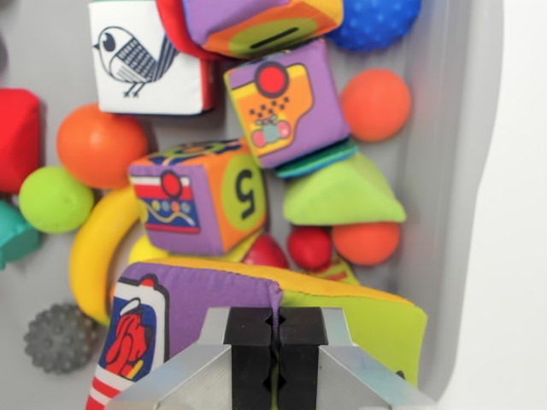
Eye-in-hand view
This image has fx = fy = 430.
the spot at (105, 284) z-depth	43.9 centimeters
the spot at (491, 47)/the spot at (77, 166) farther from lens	the spot at (77, 166)
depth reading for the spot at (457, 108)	30.5 centimeters
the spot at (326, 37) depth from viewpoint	34.7 centimeters
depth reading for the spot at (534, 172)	42.3 centimeters
